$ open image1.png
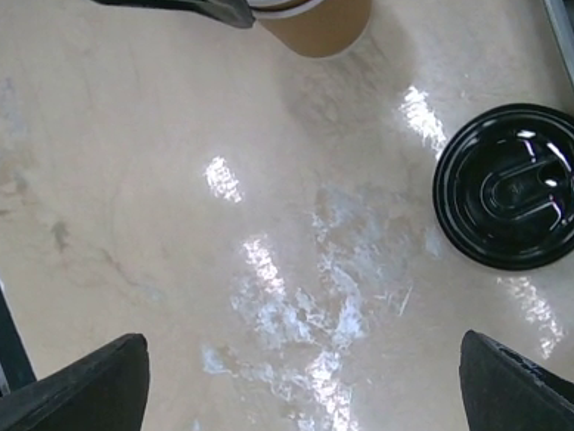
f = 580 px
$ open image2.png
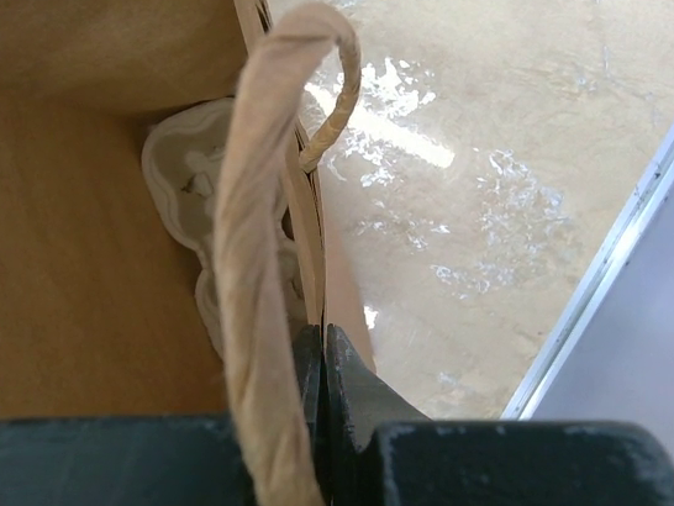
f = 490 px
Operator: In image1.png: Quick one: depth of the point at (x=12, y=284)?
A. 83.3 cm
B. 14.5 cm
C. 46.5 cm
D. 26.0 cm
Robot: C
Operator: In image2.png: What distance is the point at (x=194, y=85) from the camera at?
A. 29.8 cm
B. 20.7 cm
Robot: A
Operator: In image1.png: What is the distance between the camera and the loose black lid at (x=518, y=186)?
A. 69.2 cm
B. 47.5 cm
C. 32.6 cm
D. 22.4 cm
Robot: C
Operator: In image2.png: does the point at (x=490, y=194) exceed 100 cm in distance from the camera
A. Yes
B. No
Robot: B
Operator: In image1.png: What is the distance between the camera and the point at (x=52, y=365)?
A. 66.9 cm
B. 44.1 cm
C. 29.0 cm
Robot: B
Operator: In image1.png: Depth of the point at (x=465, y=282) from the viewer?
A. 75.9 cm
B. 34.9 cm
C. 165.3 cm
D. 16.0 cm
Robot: B
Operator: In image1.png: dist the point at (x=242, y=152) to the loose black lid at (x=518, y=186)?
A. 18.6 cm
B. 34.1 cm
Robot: A
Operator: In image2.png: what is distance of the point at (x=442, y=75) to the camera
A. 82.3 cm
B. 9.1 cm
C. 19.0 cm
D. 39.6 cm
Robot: D
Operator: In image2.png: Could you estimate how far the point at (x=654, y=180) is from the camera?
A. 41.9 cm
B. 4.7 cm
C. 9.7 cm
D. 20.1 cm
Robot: A
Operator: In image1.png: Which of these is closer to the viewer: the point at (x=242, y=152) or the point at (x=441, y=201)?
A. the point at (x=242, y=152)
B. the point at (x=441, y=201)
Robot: B
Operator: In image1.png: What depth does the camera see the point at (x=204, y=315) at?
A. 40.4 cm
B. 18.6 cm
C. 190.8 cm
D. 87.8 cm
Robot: A
